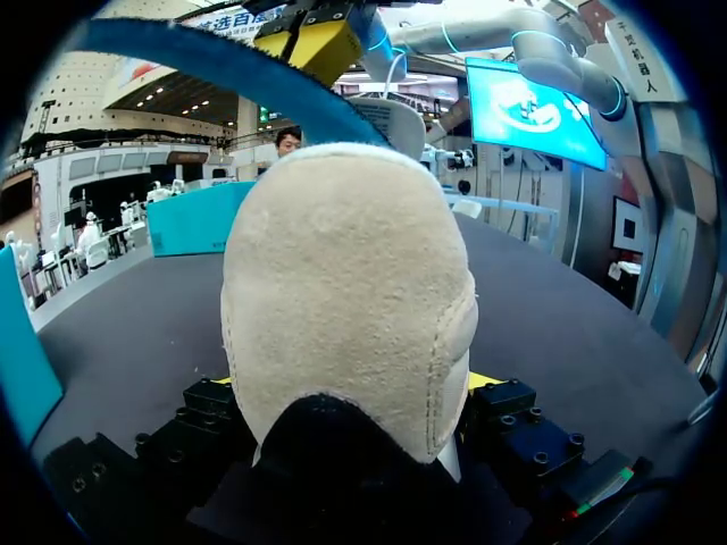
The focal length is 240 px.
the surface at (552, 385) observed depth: 114 mm
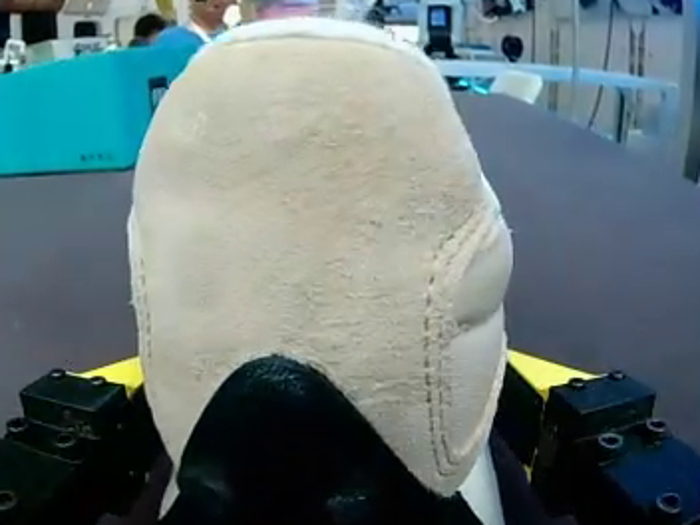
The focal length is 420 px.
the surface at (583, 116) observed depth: 3461 mm
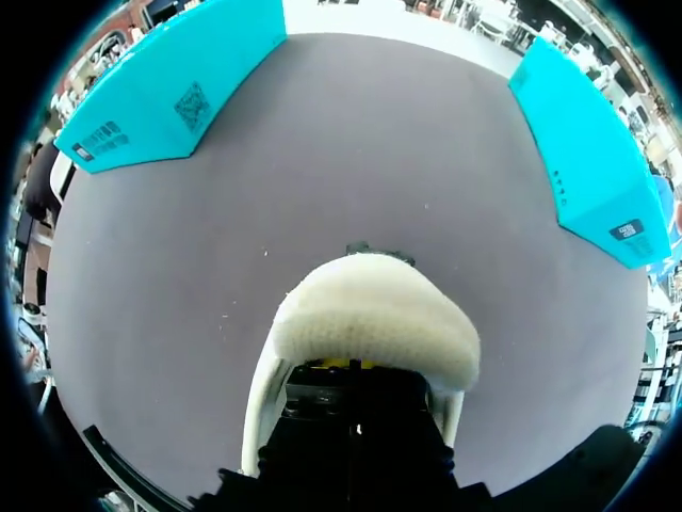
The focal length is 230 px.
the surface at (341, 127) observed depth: 180 mm
